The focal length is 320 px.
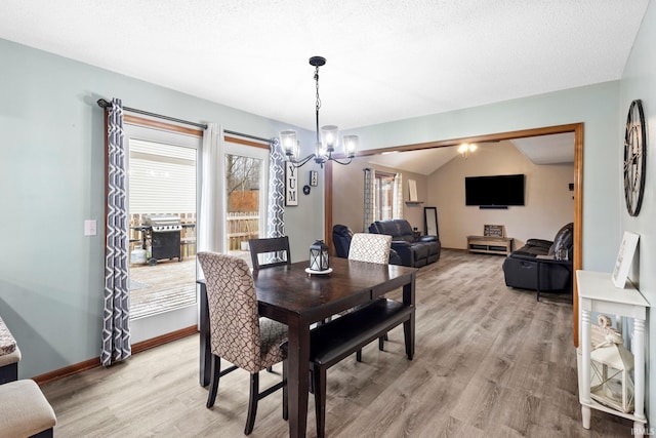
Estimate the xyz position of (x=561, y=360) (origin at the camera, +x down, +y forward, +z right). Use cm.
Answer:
(123, 280, 202)

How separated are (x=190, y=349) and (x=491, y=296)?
4.09 metres

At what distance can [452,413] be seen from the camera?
6.82 feet

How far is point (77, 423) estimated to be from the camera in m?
1.98

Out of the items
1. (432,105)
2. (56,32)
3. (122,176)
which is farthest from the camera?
(432,105)

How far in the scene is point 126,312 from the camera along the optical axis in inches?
108

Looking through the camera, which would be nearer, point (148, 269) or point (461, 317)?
point (148, 269)

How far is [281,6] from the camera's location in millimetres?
1892

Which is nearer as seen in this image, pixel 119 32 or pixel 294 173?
pixel 119 32

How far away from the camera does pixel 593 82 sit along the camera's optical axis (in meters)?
3.03

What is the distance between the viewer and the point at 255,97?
343 centimetres

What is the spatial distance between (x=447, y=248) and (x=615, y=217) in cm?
680

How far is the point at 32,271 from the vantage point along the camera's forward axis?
7.84 ft

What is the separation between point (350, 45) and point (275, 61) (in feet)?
2.07

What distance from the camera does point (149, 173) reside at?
10.1 ft

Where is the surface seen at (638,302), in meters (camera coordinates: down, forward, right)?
(0.46, 1.80, 1.73)

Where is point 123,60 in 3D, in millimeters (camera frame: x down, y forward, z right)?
(-1268, 2582, -1632)

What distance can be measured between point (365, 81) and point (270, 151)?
1.64 metres

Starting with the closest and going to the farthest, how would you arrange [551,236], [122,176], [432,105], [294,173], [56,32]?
[56,32] < [122,176] < [432,105] < [294,173] < [551,236]

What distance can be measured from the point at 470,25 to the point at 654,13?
0.91 m

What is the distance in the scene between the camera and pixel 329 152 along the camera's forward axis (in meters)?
2.53

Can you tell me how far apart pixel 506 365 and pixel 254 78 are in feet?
10.9

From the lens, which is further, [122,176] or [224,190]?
[224,190]
